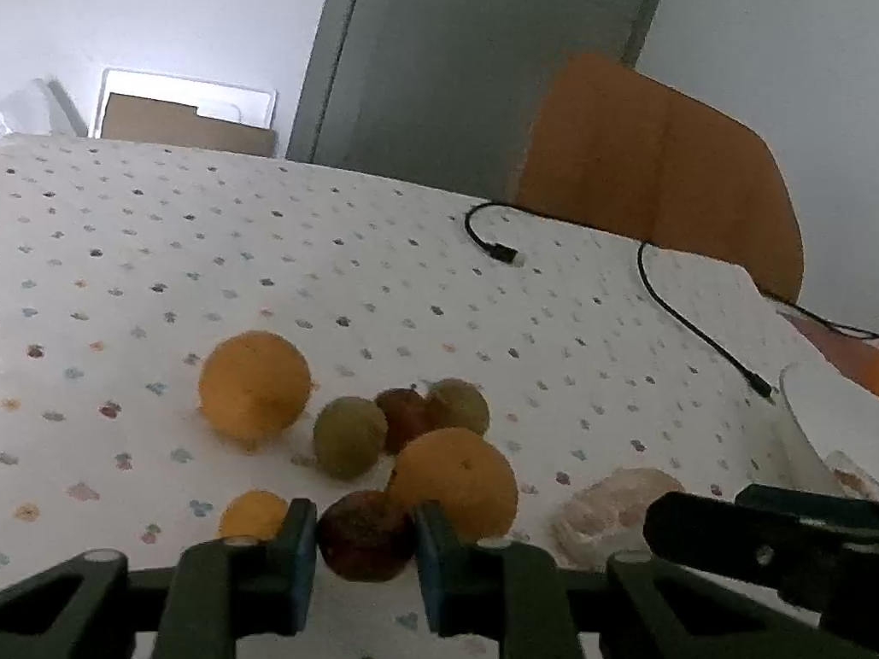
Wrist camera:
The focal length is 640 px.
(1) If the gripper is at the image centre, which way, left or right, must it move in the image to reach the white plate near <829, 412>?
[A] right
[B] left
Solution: A
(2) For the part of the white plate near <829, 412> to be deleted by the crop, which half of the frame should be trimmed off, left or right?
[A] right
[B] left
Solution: A
